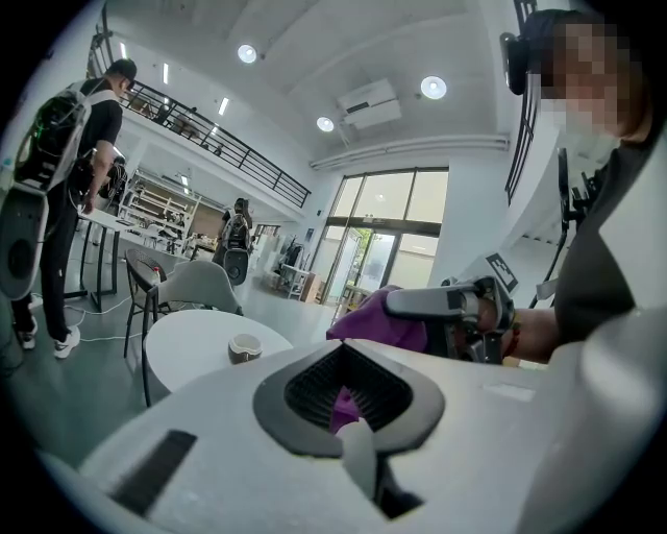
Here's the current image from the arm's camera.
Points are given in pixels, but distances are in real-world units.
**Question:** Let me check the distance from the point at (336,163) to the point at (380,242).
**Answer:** The point at (336,163) and the point at (380,242) sit about 10.2 ft from each other.

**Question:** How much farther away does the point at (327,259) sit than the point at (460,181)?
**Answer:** Subtracting the depth of the point at (460,181) from that of the point at (327,259) gives 6.7 ft.

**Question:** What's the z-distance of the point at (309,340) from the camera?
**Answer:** Looking through the camera, the point at (309,340) is about 6.9 ft away.

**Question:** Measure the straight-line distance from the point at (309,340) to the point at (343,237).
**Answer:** Measured in 3D, the distance from the point at (309,340) to the point at (343,237) is 10.3 ft.

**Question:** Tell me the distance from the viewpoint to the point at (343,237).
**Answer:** From where the picture was taken, the point at (343,237) is about 15.0 ft away.

